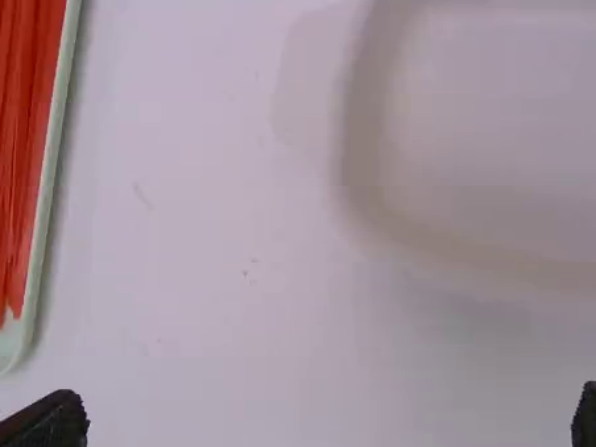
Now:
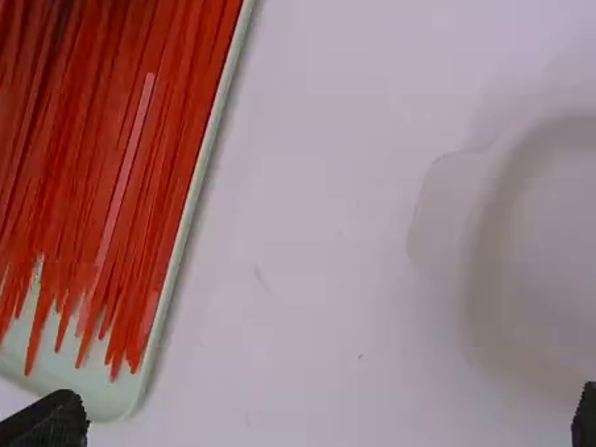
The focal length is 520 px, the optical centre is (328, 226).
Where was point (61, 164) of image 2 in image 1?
out of view
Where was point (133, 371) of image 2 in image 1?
[16, 317]
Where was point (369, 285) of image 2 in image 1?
[256, 182]
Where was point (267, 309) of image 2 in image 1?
[152, 225]
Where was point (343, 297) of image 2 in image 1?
[230, 200]
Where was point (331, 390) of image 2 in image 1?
[229, 303]
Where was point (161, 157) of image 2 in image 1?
[18, 74]
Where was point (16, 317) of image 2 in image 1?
out of view
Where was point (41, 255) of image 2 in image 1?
out of view
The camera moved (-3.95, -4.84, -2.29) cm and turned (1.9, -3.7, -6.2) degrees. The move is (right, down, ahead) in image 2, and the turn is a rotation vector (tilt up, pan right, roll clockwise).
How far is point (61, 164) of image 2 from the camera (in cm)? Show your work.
Match in image 1: out of view, so can't triangulate
Depth by eye: about 34.6 cm
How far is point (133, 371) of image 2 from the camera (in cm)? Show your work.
Match in image 1: (16, 317)
Lens distortion: small
Corrected for the turn = (16, 317) rotated by (-1.9, 3.7, 6.2) degrees = (50, 300)
Shift in x = 50 - 133 = -83 px
Pixels from centre = 50 - 328 = -278 px
Depth = (focal length * move right - pixels from centre * move ahead) / shift = (520 * (-3.95) - (-278) * (-2.29)) / (-83) = (-2054 - 636.62) / (-83) = -2690.62 / (-83) = 32.4 cm
